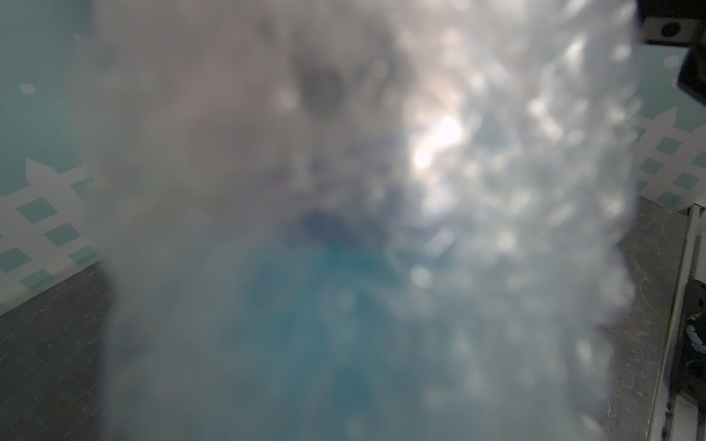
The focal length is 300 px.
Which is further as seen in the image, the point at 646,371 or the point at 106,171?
the point at 106,171

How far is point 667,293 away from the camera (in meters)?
0.43

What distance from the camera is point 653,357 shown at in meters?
0.39

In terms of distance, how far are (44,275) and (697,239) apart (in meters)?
1.10

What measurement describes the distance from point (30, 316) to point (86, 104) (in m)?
0.29

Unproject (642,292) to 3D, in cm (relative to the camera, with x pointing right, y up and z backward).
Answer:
(46.0, -10.6, -44.0)

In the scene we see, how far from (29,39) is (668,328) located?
91.0cm

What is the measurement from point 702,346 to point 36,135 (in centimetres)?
92.2

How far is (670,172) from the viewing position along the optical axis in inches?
21.20

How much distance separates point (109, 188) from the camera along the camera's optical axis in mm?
502

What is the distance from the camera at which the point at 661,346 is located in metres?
0.39

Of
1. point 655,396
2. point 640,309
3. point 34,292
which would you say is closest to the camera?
point 655,396

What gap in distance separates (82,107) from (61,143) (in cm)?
5.4

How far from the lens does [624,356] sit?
1.273 ft

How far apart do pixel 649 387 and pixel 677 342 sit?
0.09 metres

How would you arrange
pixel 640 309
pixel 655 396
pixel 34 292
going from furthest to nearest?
1. pixel 34 292
2. pixel 640 309
3. pixel 655 396

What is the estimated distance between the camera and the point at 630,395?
14.11 inches

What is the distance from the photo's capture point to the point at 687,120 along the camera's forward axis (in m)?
0.48

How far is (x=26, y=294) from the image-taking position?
0.50 meters

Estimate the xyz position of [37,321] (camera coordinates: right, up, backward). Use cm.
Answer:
(-42.8, -12.8, -45.4)

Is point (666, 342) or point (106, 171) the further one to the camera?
point (106, 171)

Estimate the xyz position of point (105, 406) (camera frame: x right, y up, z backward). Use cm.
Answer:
(-28.4, -20.1, -38.3)
